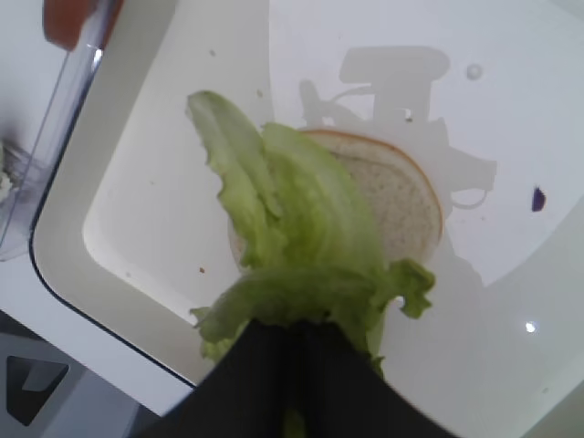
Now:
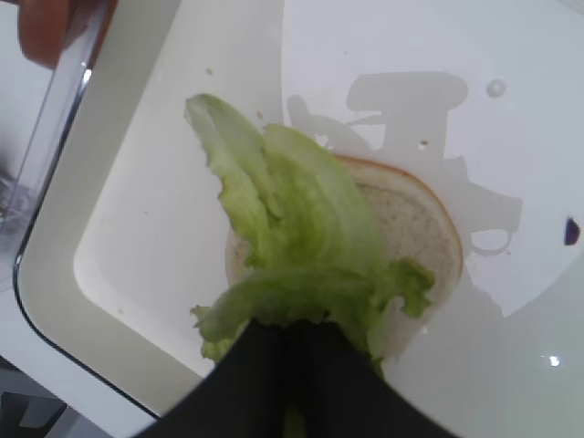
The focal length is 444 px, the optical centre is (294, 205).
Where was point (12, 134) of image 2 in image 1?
[20, 109]
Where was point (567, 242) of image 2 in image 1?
[534, 208]
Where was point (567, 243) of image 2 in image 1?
[534, 209]
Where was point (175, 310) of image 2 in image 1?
[180, 273]
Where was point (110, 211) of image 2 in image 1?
[118, 182]
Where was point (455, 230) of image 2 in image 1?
[436, 198]
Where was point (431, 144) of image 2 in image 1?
[415, 119]
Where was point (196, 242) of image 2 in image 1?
[200, 210]
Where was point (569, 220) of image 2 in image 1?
[536, 189]
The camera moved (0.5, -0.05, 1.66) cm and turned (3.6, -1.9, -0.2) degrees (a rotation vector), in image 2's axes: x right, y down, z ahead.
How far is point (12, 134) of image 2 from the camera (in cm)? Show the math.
Match in image 1: (20, 109)
Lens distortion: small
Corrected for the turn = (20, 109) rotated by (-3.6, 1.9, 0.2) degrees = (43, 139)
Shift in x = 43 - 12 = 31 px
Pixels from centre = 43 - 294 = -251 px
Depth = (focal length · move right - pixels from centre · move ahead) / shift = (444 · 0.5 - (-251) · 1.66) / 31 = (222 - (-416.66)) / 31 = 638.66 / 31 = 20.6 cm
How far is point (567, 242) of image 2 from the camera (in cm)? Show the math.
Match in image 1: (534, 208)
Lens distortion: small
Corrected for the turn = (534, 208) rotated by (-3.6, 1.9, 0.2) degrees = (554, 237)
Shift in x = 554 - 567 = -13 px
Pixels from centre = 554 - 294 = 260 px
Depth = (focal length · move right - pixels from centre · move ahead) / shift = (444 · 0.5 - 260 · 1.66) / (-13) = (222 - 431.6) / (-13) = -209.6 / (-13) = 16.1 cm
